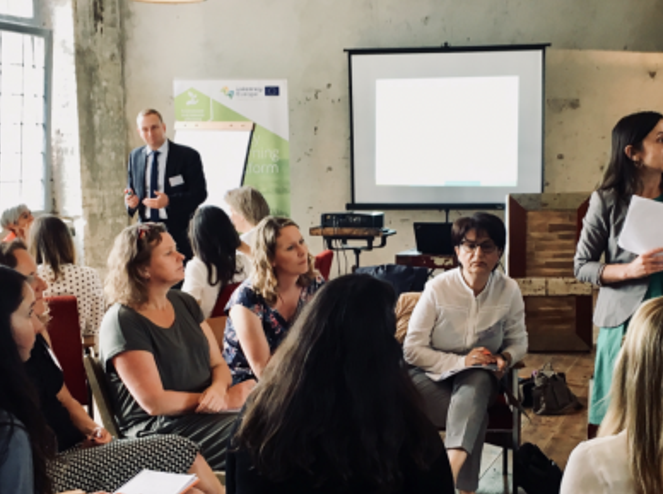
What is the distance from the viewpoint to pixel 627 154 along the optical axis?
3.27m

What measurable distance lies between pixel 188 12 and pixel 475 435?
704 centimetres

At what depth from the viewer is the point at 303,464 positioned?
1775 millimetres

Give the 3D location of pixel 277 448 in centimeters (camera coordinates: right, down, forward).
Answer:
(-10, 38, 179)

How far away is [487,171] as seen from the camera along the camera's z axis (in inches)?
357

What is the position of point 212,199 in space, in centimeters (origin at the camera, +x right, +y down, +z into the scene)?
(-117, -47, 951)

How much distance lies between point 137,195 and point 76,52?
2203 millimetres

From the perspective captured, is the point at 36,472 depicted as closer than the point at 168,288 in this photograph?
Yes

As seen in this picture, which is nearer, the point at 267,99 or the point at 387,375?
the point at 387,375

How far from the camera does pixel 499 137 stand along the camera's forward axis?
9.00 metres

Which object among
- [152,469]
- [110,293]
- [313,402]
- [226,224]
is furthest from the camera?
[226,224]

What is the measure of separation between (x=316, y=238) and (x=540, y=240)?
3.43m

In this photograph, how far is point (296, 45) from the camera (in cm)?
946

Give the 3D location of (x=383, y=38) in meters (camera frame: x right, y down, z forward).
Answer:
(0.52, -2.04, 9.34)

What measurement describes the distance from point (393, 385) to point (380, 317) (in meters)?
0.14

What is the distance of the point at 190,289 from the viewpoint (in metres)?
4.38

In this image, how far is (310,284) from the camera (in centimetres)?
369

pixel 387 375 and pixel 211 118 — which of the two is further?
pixel 211 118

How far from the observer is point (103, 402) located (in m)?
3.22

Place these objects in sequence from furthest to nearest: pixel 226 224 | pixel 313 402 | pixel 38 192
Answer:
1. pixel 38 192
2. pixel 226 224
3. pixel 313 402

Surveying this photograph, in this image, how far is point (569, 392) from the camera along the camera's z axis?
5208 millimetres

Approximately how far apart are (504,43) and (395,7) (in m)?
1.13

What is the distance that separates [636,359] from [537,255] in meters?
5.09
